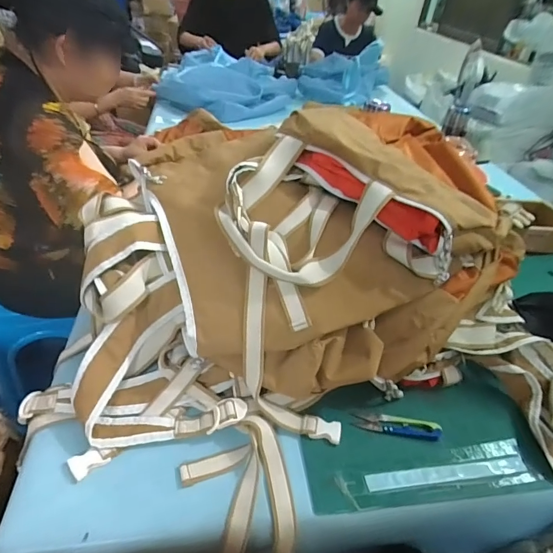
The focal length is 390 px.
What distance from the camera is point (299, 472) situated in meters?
0.475

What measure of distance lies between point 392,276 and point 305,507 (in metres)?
0.294

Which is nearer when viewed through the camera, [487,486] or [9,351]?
[487,486]

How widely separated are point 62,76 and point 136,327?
0.590m

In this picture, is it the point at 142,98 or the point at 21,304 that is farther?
the point at 142,98

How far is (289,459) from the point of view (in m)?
0.486

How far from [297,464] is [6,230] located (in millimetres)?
745

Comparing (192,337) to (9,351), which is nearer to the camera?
(192,337)

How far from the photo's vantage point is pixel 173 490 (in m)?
0.441

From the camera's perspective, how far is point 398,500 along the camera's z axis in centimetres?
46.1

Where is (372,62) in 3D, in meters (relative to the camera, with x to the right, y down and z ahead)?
(0.451, -1.003, 1.832)

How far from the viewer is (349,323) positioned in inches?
19.16

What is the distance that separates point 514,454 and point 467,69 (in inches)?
101.91

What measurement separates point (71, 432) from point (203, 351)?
188 millimetres

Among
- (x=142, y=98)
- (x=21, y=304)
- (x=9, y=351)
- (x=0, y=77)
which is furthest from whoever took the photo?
(x=142, y=98)

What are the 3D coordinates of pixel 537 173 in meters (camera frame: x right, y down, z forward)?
(1.343, -0.529, 2.004)

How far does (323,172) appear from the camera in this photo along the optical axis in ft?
1.756

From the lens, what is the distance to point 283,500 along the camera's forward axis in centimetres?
44.1

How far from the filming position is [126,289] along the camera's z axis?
505mm

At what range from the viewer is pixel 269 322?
47.8 centimetres

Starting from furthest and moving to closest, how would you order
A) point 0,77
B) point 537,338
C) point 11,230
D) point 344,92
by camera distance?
point 344,92
point 11,230
point 0,77
point 537,338

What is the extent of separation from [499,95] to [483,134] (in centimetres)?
21.0

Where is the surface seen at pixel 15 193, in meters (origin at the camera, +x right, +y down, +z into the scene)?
(-0.566, -0.180, 0.845)
